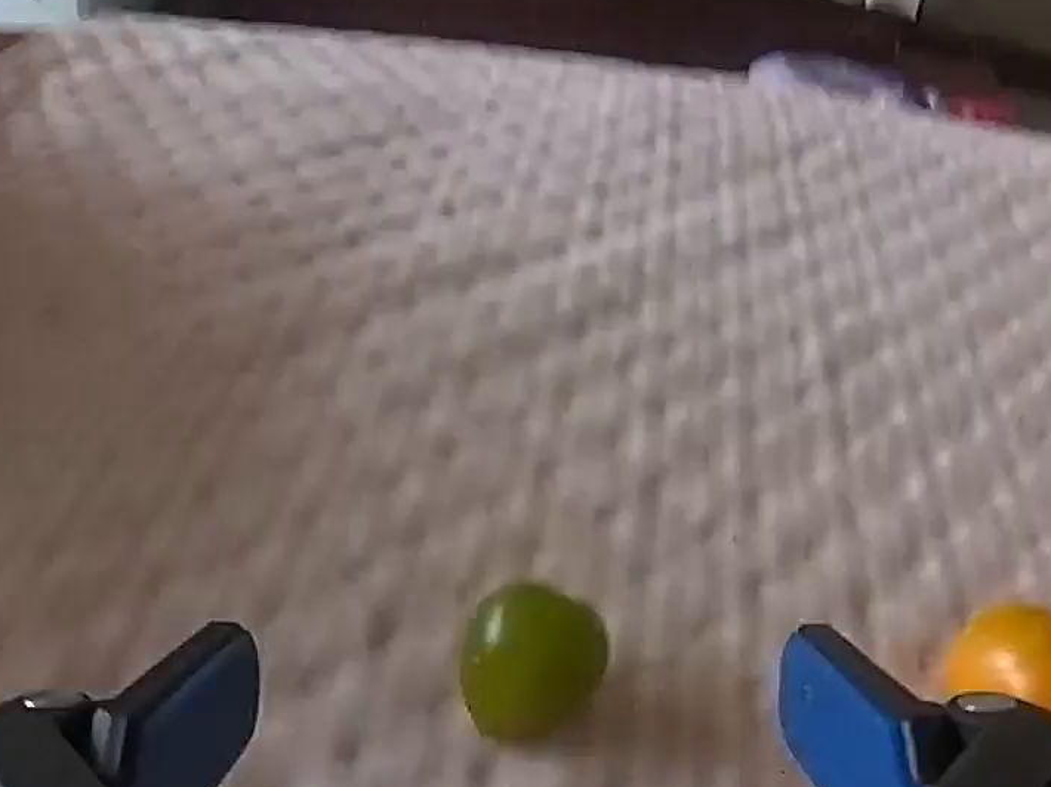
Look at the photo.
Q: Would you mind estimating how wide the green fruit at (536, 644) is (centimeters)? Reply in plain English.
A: The green fruit at (536, 644) measures 2.3 cm across.
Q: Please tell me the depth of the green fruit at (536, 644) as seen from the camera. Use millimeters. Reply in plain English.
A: The green fruit at (536, 644) sits 177 mm from the camera.
